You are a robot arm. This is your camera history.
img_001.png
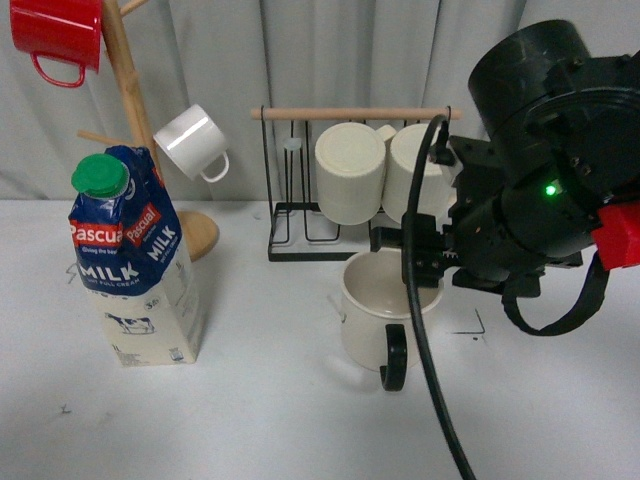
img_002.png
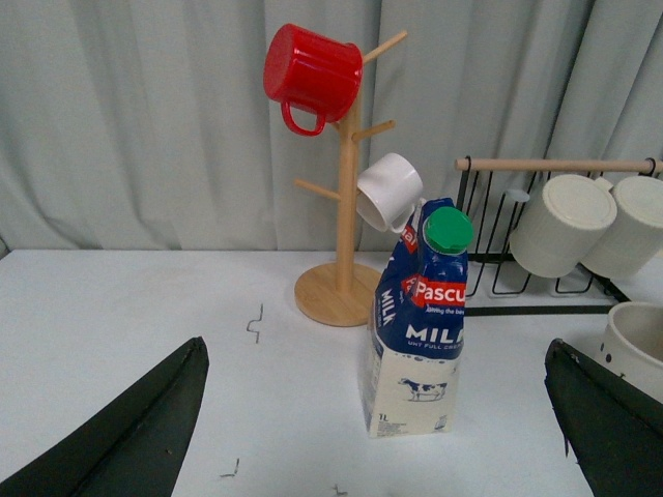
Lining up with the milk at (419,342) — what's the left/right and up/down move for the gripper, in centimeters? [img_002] 5.3 centimeters to the right, then 12.6 centimeters down
